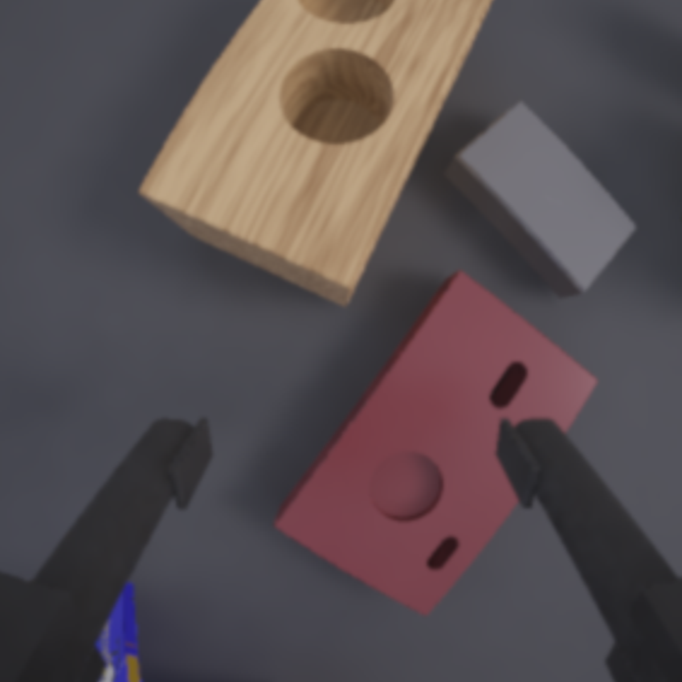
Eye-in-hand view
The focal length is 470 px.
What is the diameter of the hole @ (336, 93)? 31 millimeters
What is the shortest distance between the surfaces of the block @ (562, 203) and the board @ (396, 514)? 21 millimeters
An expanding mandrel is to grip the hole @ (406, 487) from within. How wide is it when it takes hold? 24 millimeters
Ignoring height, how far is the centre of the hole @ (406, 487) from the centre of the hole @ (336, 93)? 116 millimeters
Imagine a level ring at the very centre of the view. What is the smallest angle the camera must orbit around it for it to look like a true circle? 1 degree
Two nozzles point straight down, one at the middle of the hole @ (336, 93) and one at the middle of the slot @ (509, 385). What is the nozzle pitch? 99 millimeters
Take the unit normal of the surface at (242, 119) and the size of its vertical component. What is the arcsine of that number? 90 degrees
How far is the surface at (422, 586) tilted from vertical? 90 degrees
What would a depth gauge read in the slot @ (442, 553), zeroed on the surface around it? 12 millimeters
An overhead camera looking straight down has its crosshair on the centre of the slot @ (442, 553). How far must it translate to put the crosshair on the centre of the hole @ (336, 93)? 143 millimeters
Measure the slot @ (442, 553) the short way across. 7 millimeters
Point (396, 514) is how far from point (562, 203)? 122 millimeters
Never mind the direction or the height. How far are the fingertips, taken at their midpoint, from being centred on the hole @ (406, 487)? 31 millimeters
